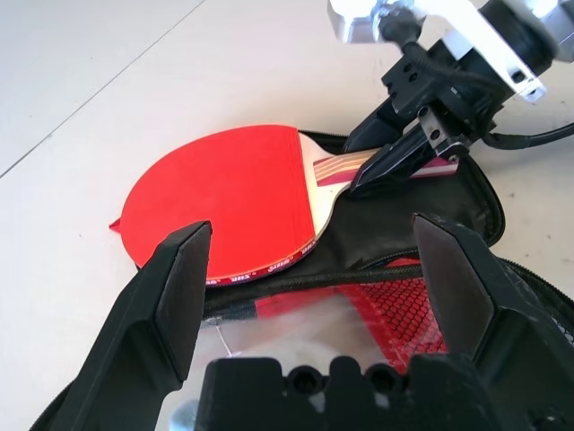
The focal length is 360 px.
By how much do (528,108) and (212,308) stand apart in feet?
1.081

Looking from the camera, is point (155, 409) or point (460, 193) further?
point (460, 193)

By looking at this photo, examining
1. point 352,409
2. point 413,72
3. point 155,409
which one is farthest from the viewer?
point 413,72

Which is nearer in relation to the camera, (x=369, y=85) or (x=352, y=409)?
(x=352, y=409)

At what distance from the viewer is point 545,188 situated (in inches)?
10.80

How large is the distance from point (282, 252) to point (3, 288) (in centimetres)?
23.0

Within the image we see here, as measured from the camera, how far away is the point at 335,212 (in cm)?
27.6

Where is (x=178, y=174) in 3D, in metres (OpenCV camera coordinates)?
(-0.092, -0.036, 0.298)

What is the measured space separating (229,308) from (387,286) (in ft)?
0.327

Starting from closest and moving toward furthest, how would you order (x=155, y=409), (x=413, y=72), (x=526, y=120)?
1. (x=155, y=409)
2. (x=413, y=72)
3. (x=526, y=120)

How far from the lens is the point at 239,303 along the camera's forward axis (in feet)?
0.738

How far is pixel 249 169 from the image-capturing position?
0.291 metres

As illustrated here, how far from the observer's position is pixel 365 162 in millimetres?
265

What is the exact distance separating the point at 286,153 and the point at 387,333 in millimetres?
162

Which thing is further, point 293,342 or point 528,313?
point 293,342

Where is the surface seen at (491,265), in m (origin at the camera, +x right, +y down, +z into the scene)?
(0.051, 0.012, 0.088)

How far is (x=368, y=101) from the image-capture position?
35.8 centimetres

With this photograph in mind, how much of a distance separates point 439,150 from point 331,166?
91mm

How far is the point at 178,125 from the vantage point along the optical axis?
0.373 m

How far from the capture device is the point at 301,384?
0.214ft

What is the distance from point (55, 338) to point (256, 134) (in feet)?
0.724

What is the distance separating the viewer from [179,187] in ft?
0.949

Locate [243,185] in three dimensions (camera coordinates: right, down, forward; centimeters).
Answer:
(-3.5, -2.6, 28.2)
